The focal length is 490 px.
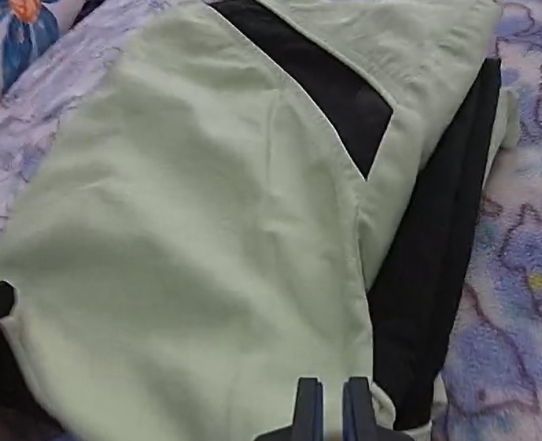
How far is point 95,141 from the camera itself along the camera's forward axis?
0.295 metres

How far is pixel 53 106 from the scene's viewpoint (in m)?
0.479

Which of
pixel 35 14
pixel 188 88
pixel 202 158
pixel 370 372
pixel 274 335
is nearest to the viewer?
pixel 370 372

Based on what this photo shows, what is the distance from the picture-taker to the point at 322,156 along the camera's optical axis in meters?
0.216

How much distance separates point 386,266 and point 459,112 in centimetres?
7.7

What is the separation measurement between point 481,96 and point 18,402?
27.0 cm

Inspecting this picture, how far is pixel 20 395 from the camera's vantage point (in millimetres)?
212

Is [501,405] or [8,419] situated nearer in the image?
[501,405]

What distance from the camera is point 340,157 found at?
0.666ft

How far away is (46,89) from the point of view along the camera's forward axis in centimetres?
52.9

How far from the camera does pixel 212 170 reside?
9.61 inches

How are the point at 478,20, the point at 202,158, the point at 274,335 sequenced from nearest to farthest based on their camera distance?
the point at 274,335
the point at 478,20
the point at 202,158

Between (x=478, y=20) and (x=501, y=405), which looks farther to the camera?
(x=478, y=20)

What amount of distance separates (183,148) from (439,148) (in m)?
0.139

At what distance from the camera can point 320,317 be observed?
169mm

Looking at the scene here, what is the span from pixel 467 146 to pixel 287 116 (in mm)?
104

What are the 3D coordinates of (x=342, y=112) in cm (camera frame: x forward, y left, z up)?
(22.7, -3.4, 5.2)

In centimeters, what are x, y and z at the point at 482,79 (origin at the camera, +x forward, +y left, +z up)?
(19.9, -9.4, 6.6)

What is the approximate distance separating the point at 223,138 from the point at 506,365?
0.583 feet

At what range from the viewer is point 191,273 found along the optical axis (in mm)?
200

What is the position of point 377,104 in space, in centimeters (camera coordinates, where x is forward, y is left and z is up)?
(20.8, -4.7, 5.2)

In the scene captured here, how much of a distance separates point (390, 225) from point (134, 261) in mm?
116

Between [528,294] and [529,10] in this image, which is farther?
[529,10]
